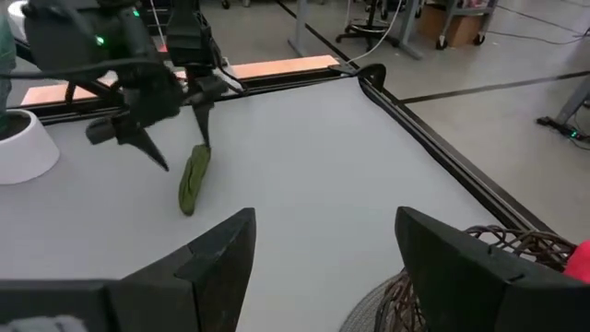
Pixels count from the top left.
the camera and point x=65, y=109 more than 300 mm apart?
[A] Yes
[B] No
A

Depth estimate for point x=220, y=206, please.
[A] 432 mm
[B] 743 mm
A

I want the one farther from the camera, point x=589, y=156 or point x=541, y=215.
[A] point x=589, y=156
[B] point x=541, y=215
A

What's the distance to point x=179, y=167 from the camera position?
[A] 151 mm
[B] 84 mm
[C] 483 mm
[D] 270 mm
C

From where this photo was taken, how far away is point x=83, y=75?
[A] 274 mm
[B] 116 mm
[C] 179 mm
A

